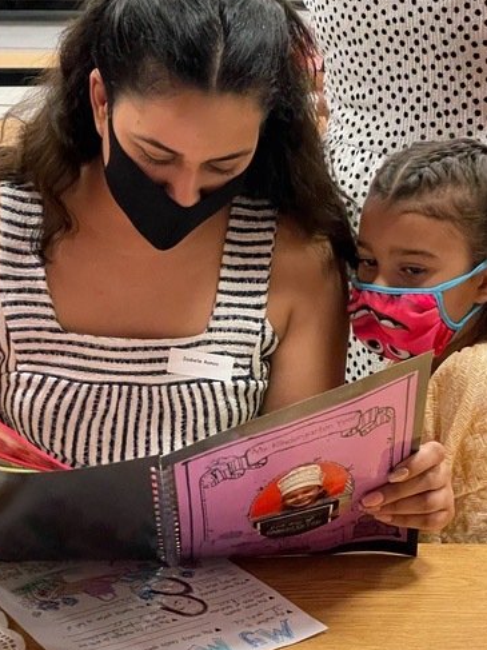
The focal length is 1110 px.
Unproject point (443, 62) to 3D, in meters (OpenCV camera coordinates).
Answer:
(0.32, -0.42, 1.77)

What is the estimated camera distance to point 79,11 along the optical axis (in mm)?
1456

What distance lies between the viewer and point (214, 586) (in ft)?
4.34

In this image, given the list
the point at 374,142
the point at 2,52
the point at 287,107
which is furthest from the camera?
the point at 2,52

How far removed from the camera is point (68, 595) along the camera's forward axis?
1296 millimetres

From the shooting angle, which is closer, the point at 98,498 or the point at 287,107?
the point at 98,498

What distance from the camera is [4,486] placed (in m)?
1.16

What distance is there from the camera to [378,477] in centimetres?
133

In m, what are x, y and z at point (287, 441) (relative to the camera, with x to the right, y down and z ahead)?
(0.05, 0.13, 1.19)

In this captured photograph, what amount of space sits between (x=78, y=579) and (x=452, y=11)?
3.38ft

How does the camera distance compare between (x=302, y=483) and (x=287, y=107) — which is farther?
(x=287, y=107)

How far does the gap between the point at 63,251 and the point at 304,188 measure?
1.14 ft

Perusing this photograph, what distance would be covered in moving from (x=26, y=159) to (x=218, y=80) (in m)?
0.36

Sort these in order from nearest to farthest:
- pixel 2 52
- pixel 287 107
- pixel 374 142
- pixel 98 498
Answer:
pixel 98 498, pixel 287 107, pixel 374 142, pixel 2 52

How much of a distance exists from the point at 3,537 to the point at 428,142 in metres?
0.90

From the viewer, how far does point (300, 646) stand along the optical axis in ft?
3.97

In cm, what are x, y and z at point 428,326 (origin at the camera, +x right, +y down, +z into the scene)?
(27, 0, 161)

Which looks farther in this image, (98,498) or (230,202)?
(230,202)

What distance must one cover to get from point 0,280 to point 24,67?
4014mm

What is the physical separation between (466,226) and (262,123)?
39 centimetres

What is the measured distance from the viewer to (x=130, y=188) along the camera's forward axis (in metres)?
1.40

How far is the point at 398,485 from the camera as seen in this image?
1.35 meters

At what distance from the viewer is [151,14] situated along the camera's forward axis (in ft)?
4.30
